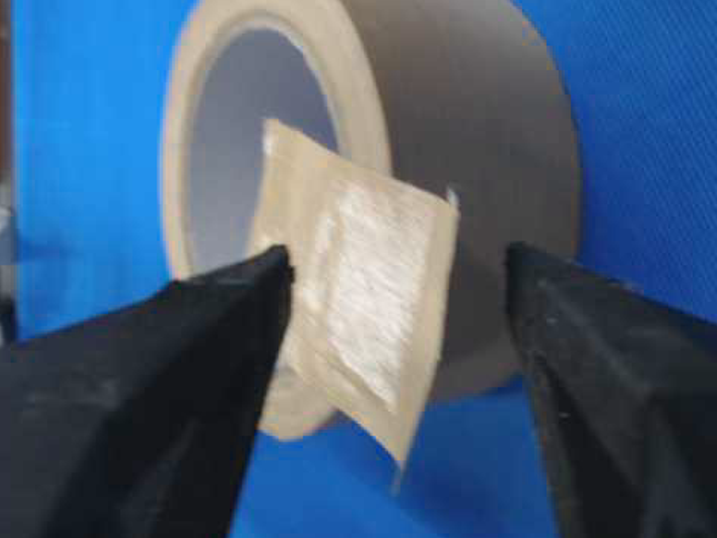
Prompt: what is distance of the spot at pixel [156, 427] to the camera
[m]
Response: 0.087

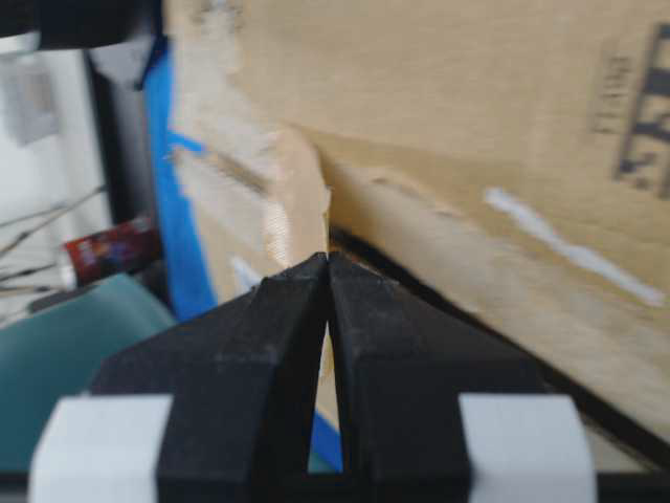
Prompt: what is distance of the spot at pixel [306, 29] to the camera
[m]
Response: 0.187

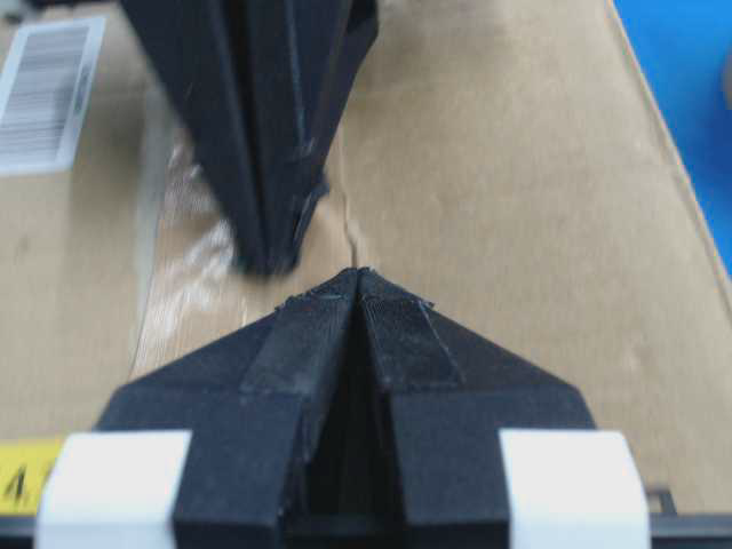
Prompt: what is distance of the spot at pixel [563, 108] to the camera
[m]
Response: 0.160

